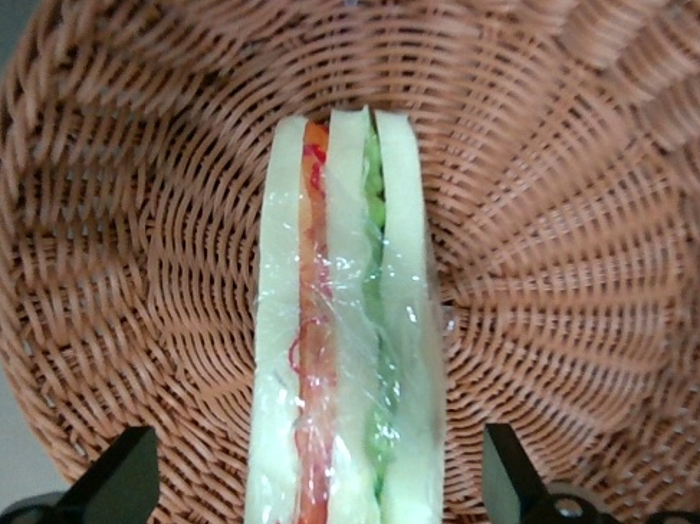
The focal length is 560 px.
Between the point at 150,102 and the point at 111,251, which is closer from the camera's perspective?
the point at 150,102

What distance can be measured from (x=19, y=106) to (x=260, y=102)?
75 mm

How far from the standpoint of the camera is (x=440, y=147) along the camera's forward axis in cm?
19.9

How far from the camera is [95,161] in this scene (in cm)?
20.8

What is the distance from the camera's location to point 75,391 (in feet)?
0.758

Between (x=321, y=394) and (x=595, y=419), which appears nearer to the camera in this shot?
(x=321, y=394)

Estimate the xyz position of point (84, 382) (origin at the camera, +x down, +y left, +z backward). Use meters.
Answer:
(0.048, 0.106, -0.233)

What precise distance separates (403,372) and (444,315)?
7.7cm

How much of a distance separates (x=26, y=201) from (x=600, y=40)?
197 mm

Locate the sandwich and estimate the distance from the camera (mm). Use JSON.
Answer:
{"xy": [345, 373], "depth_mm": 144}

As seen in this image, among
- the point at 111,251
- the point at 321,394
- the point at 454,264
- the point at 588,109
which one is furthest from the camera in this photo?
the point at 111,251

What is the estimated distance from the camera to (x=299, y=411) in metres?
0.143

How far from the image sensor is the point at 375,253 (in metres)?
0.152

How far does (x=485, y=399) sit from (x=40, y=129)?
0.628 feet

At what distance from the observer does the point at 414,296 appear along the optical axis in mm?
152

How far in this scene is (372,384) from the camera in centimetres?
14.4

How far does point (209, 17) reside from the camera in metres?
0.181

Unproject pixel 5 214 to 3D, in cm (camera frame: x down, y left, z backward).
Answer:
(-1.6, 11.4, -19.4)
